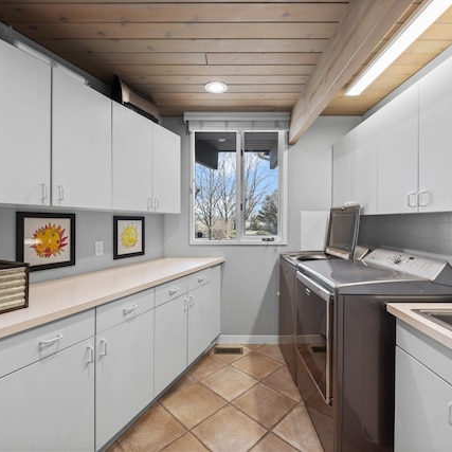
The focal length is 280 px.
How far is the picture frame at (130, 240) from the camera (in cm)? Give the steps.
Edge pixels: (128, 216), (128, 257)
Real size ≈ 37.5 cm
Size in the image = 257 - 216 = 41 px
Distance = focal length * real size / size in the image = 280 * 37.5 / 41 = 256.1 cm
